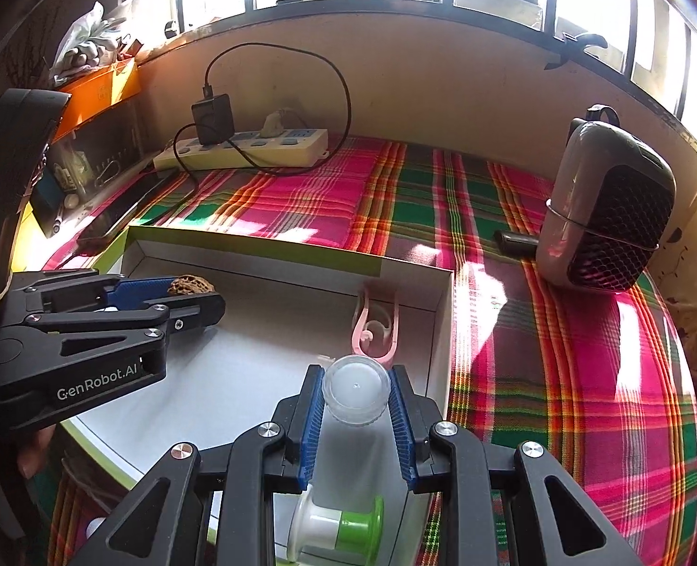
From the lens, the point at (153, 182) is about 29.8 cm away.
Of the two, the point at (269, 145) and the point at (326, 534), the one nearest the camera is the point at (326, 534).
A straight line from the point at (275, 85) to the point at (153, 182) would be 22.2 cm long.
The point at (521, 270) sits 19.8 cm from the camera.
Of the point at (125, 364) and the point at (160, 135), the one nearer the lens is the point at (125, 364).
